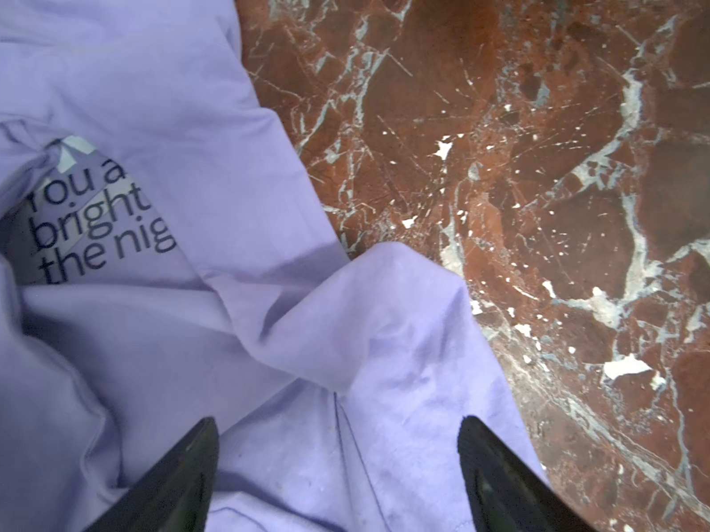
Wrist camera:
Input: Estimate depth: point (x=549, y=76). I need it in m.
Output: 0.203 meters
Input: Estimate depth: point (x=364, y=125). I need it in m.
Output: 0.186 meters
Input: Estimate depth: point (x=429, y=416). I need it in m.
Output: 0.163 meters
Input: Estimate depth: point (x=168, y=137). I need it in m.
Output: 0.166 meters
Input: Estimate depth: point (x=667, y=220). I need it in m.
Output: 0.196 meters
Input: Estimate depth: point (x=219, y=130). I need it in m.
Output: 0.169 meters
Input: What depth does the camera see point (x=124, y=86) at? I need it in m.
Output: 0.148 meters
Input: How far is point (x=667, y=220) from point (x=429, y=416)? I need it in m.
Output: 0.188 meters
